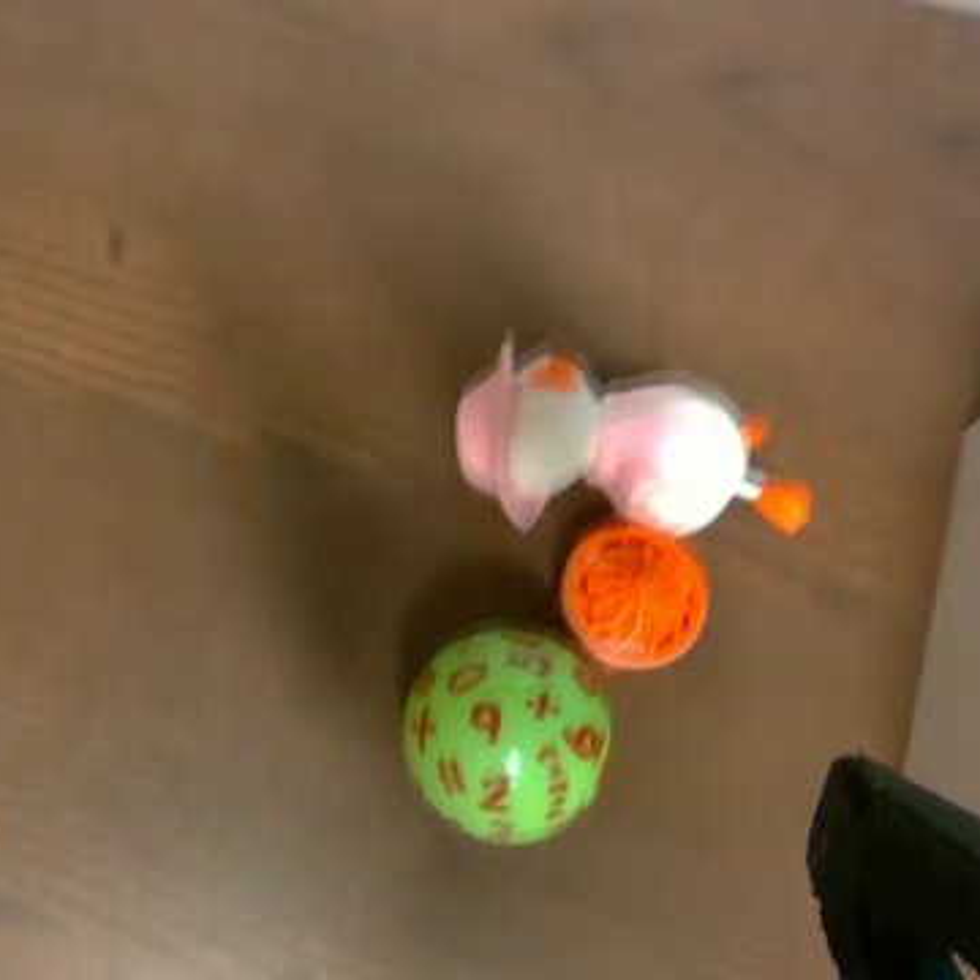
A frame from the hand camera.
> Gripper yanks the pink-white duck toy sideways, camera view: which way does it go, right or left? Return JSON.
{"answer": "left"}
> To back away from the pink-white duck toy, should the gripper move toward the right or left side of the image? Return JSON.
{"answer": "left"}
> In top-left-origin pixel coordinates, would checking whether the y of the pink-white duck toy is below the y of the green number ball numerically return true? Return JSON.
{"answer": "yes"}
